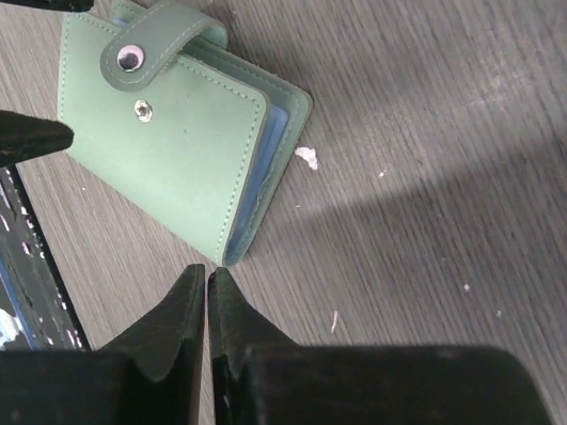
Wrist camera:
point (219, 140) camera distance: 16.0 cm.
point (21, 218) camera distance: 28.0 cm.
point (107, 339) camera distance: 26.6 cm.
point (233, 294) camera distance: 11.4 cm.
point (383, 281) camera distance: 17.0 cm.
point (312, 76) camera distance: 16.3 cm.
